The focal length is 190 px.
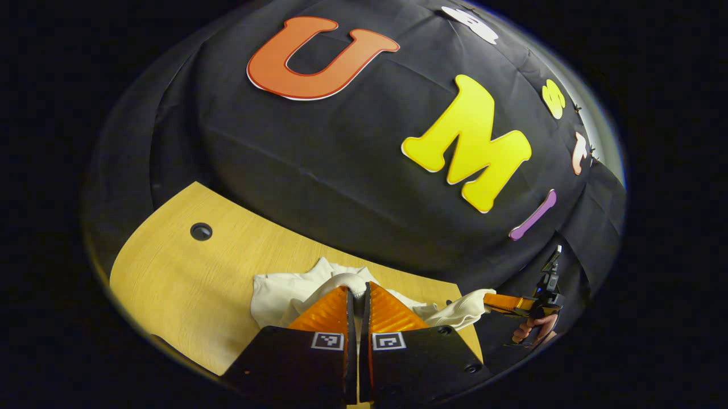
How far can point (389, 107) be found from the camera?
1.031 feet

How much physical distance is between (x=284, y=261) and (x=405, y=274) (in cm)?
38.8

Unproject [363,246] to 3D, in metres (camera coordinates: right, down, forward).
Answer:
(0.002, 0.123, 0.507)

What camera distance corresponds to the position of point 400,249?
0.523m

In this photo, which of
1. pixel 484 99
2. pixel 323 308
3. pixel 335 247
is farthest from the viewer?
pixel 335 247

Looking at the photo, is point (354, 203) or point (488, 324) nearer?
point (354, 203)

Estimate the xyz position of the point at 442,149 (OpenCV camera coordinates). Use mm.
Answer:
(176, -149, 355)

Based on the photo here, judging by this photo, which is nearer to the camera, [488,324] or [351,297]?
[351,297]

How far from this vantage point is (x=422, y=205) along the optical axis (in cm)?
43.3

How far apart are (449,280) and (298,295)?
62.7cm

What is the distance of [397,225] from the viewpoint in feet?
1.529

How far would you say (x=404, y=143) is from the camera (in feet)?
1.146

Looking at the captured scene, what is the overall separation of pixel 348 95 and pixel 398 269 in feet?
1.954

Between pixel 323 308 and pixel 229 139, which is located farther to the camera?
pixel 229 139

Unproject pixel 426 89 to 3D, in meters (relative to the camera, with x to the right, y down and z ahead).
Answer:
(0.134, -0.287, 0.289)

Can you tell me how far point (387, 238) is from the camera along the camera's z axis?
0.493 metres

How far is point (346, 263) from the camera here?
18.08 inches

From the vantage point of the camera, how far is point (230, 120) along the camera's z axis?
28.1cm

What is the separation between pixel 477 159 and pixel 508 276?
2.738ft

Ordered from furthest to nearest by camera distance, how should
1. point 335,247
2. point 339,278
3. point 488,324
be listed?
point 488,324 > point 335,247 > point 339,278

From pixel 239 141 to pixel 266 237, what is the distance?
0.865 feet

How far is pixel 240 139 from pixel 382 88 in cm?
33.1

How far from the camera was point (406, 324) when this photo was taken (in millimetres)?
78
